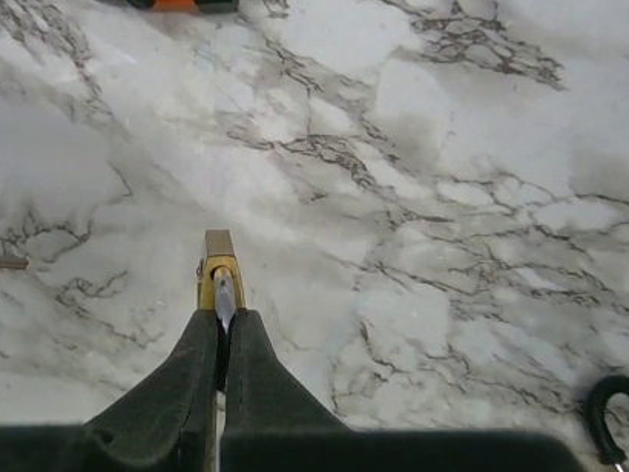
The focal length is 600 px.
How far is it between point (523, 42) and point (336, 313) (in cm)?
14.2

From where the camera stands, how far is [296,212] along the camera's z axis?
0.267 metres

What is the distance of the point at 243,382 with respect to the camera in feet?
0.317

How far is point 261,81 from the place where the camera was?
0.263 m

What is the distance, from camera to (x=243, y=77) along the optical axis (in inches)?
10.36

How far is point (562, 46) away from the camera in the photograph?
26.8 centimetres

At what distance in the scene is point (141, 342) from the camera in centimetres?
26.6

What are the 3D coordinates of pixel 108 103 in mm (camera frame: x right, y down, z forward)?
(-92, -59, 261)

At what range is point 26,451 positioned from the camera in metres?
0.032

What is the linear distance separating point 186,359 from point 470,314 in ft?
0.616

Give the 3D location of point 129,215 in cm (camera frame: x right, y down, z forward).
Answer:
(-8.3, -0.9, 26.3)

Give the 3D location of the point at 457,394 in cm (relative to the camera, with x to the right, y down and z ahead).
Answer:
(6.3, 7.1, 27.3)

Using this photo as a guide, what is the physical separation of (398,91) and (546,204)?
0.266ft

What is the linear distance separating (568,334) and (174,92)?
20.3cm

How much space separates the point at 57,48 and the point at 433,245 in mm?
188

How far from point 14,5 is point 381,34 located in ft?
0.535

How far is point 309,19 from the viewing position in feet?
0.864

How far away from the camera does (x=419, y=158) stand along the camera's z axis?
26.8cm
